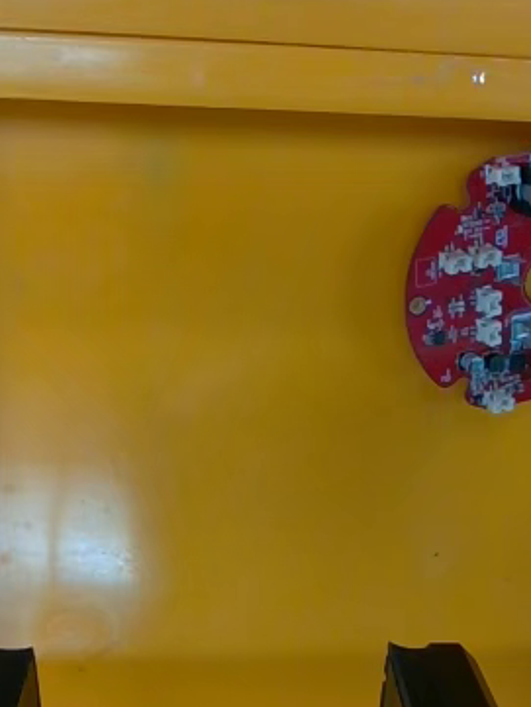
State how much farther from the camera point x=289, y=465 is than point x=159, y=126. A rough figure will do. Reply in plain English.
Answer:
Seen from the camera, point x=289, y=465 lies further off than point x=159, y=126 by about 55 millimetres.
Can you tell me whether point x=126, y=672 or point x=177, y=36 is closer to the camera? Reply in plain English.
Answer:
Of point x=126, y=672 and point x=177, y=36, nearest the camera position is point x=177, y=36.
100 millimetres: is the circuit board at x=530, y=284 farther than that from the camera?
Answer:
Yes.
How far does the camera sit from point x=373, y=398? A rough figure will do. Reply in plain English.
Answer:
Looking through the camera, point x=373, y=398 is about 290 millimetres away.
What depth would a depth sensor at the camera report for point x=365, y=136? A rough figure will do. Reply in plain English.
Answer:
The range from the camera to point x=365, y=136 is 252 millimetres.
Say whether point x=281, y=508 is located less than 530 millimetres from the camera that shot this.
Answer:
Yes.
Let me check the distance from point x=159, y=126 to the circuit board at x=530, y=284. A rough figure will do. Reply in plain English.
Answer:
The distance of point x=159, y=126 from the circuit board at x=530, y=284 is about 140 millimetres.
